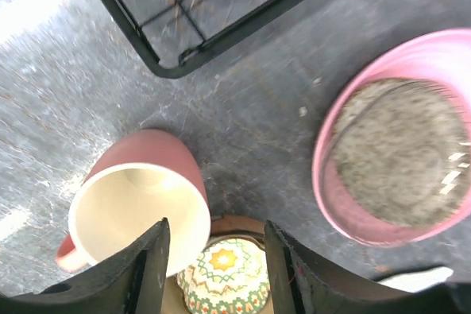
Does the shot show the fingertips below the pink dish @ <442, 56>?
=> yes
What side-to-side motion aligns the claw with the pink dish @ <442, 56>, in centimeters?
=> right by 18.3
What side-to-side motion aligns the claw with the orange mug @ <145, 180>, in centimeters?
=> left by 6.4
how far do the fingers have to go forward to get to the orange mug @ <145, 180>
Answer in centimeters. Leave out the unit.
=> 10.2
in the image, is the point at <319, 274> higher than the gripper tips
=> no
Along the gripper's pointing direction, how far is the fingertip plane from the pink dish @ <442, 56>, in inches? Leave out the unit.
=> 6.3
